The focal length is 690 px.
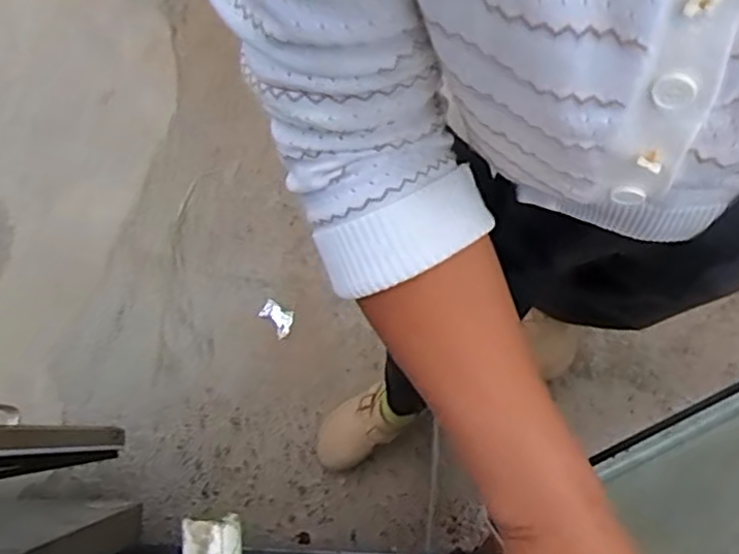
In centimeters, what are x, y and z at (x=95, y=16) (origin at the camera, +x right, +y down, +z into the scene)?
(-53.9, -51.6, 140.5)

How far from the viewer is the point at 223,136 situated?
1347mm

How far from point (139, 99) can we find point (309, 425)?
2.411ft

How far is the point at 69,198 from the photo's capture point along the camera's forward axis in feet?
4.514

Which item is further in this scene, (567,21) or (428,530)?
(428,530)

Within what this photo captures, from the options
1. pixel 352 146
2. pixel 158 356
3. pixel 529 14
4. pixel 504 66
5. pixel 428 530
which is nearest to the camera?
pixel 529 14

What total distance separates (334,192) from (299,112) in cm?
4.5

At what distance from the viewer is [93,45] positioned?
4.569 feet

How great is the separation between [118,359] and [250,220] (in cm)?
34.4

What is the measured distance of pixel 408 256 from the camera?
324 millimetres

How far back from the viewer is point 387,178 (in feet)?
1.064

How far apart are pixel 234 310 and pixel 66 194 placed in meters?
0.407

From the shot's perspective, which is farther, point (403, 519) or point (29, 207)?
point (29, 207)

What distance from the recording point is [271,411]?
1.255m

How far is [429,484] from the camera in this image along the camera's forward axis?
1.198 metres

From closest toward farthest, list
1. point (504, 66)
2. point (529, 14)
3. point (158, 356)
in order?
1. point (529, 14)
2. point (504, 66)
3. point (158, 356)

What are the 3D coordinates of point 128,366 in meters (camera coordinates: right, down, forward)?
(-0.430, 0.161, 1.278)

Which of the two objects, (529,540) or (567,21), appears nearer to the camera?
(567,21)

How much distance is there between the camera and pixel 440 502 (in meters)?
1.184

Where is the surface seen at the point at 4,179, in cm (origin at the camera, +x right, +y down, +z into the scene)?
(-66.3, -17.9, 131.4)

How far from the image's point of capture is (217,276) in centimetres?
132.1

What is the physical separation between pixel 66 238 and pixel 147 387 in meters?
0.337

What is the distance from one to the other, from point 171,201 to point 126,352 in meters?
0.295
